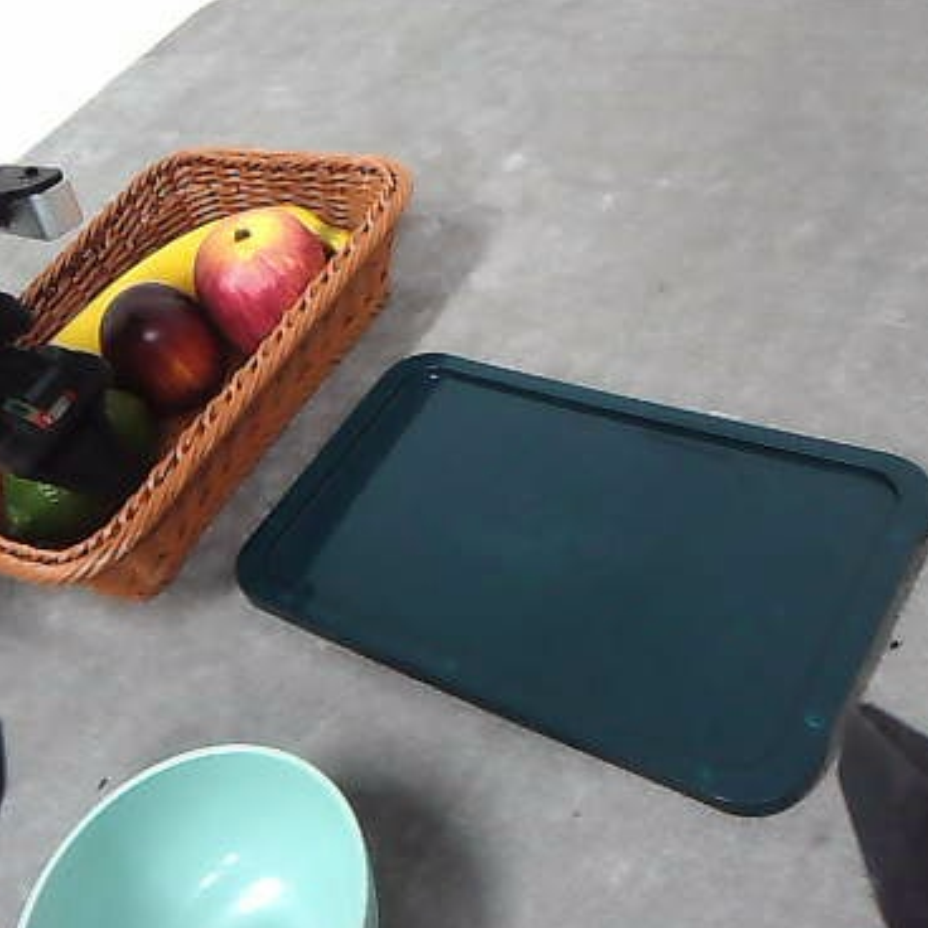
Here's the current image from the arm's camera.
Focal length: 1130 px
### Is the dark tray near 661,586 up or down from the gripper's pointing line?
It's down in the gripper's frame.

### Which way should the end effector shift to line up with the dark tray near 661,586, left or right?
Hmm, right.

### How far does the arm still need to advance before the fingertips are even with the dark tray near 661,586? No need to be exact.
0.30 m from the fingertips.

